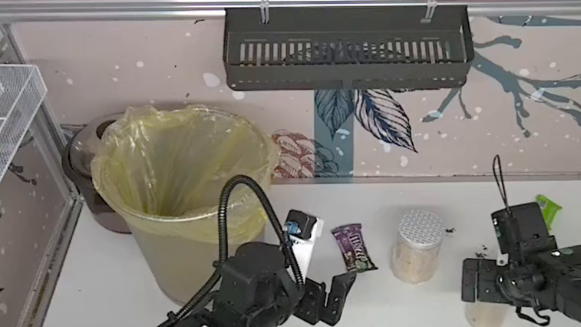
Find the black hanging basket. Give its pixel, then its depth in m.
(289, 52), 1.084 m
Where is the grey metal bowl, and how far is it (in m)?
(77, 156), 1.053 m
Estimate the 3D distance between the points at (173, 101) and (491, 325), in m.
0.75
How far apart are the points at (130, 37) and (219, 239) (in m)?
0.59
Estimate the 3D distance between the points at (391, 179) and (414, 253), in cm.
28.0
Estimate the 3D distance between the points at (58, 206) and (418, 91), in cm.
82.4
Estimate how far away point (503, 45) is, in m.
1.04
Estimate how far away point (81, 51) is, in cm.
104.0
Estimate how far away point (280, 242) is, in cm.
69.1
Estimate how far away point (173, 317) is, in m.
0.64
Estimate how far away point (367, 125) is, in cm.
118.5
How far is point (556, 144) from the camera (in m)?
1.21
